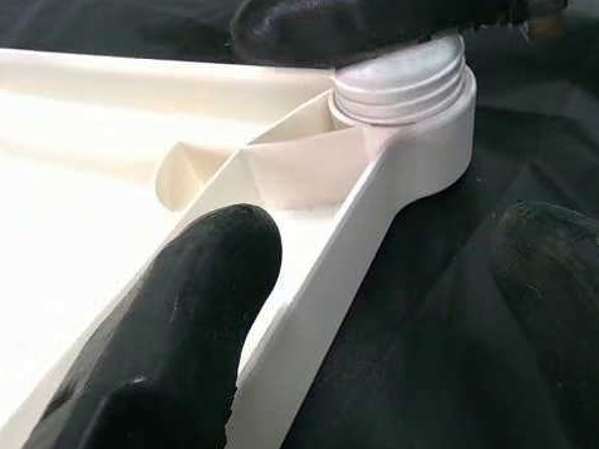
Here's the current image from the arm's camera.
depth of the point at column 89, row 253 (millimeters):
208
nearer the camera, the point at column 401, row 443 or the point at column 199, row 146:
point at column 401, row 443
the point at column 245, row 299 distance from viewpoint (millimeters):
85
